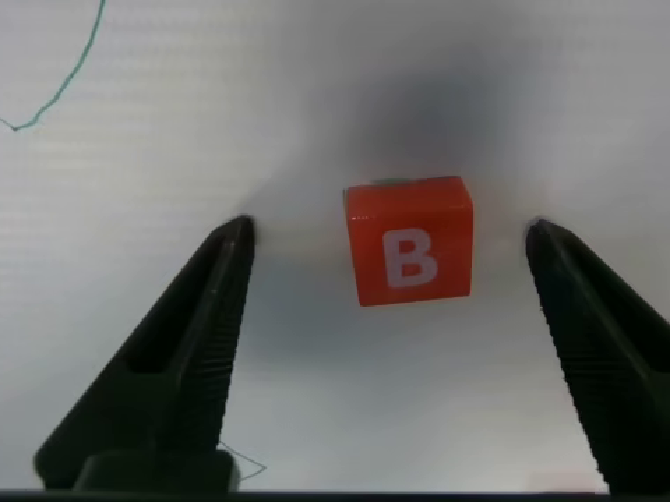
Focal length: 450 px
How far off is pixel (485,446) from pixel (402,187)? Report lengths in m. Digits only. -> 0.131
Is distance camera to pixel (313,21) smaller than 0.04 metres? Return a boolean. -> false
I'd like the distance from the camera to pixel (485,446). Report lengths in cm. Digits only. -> 18.6
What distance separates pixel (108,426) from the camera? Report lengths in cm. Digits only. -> 6.8
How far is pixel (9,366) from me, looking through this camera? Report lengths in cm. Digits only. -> 15.7
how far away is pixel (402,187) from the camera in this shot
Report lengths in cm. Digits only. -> 11.3
